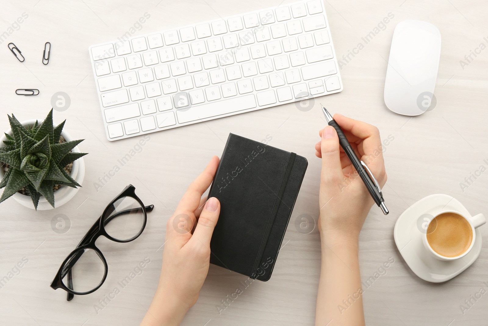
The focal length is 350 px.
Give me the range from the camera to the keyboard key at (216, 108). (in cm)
40.6 cm or so.
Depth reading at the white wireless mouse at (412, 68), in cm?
Around 40.9 cm.
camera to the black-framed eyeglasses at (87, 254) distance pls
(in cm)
40.3 cm, roughly.
